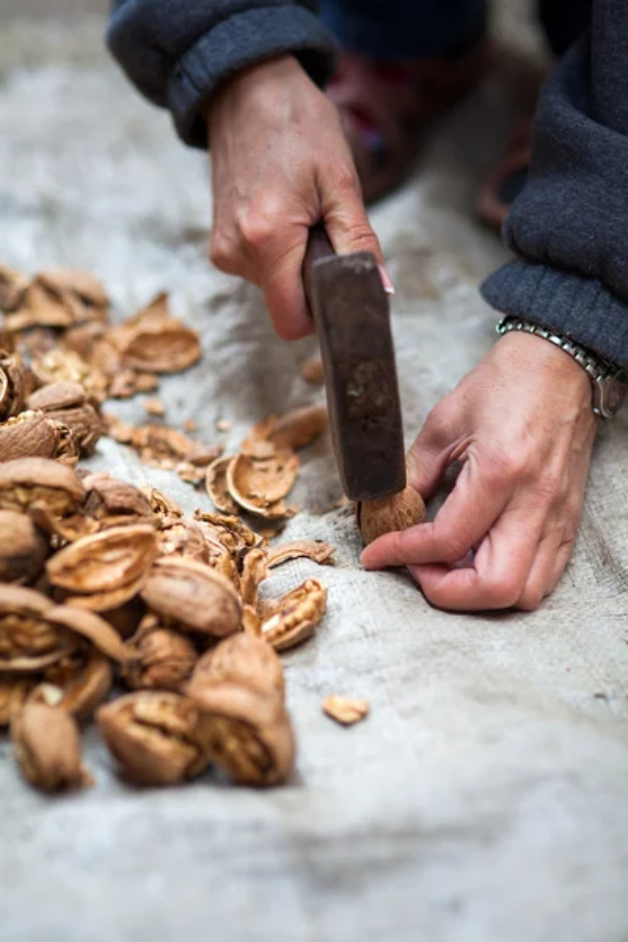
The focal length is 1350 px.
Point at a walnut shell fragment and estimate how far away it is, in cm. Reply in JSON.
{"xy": [154, 737], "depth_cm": 44.4}
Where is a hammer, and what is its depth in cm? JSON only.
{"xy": [357, 368], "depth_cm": 49.0}
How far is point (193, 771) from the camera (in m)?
0.45
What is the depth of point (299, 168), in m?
0.57
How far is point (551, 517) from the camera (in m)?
0.54
